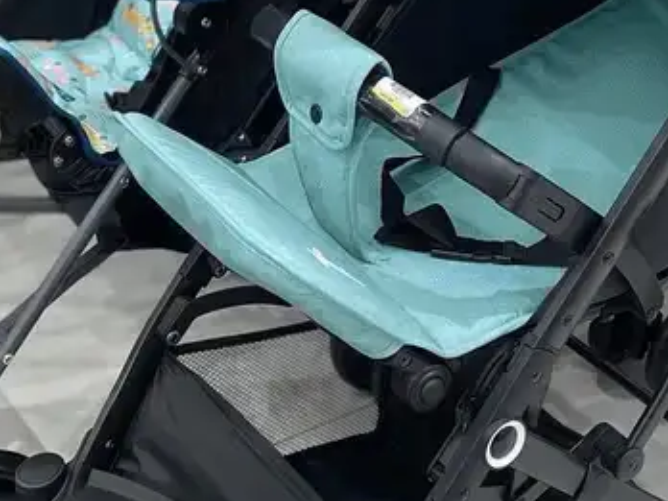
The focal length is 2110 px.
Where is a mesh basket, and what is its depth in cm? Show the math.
Location: (285, 386)
Opposite edges: (181, 346), (375, 427)
Apparent size = √((375 − 181)² + (427 − 346)²) = 210 px
Actual size ≈ 18.1 cm
Depth = focal length × actual size ÷ apparent size = 2110 × 18.1 ÷ 210 = 181.9 cm
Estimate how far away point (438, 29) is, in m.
1.735
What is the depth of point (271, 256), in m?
1.392
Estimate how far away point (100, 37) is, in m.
2.103
